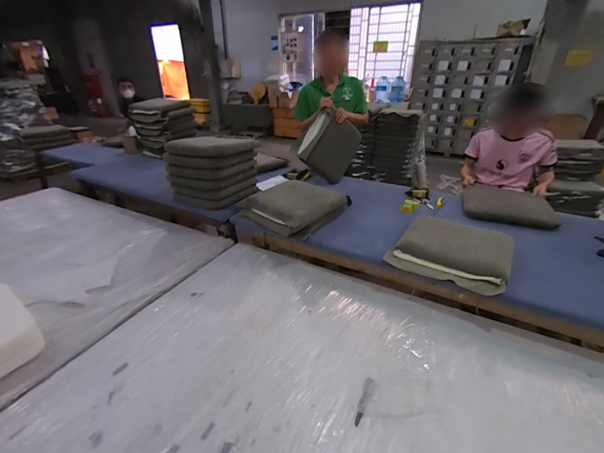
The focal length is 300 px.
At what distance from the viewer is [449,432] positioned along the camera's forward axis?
815mm

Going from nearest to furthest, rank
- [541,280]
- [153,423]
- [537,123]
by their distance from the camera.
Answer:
[153,423], [541,280], [537,123]

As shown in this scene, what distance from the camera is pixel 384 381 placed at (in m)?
0.94

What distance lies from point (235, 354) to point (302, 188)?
0.95 metres

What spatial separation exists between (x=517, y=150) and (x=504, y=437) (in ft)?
5.91

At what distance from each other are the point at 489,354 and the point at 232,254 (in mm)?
1202

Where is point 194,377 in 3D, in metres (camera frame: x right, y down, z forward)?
(-0.351, 0.492, 0.971)

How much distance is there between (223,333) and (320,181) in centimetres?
144.0

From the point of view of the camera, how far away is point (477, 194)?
181.5 cm

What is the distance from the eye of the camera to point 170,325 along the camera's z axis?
3.886ft

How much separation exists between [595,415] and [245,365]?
3.412 ft

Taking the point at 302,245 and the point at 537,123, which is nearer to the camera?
the point at 302,245

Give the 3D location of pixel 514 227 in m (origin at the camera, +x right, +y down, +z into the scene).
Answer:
(1.124, 0.006, 1.586)

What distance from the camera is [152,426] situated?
83.7 centimetres

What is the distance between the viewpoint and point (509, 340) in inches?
43.10

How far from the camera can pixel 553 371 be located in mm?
981

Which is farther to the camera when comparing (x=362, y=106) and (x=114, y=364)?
(x=362, y=106)

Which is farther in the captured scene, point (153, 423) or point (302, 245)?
point (302, 245)

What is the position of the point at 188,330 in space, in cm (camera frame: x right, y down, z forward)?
(-44.2, 40.2, 115.6)

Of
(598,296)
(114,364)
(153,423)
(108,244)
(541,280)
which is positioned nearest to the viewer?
(153,423)

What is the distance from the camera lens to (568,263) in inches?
51.34

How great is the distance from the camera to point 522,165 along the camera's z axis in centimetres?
197.3

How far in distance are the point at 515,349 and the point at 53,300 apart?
184.3 centimetres
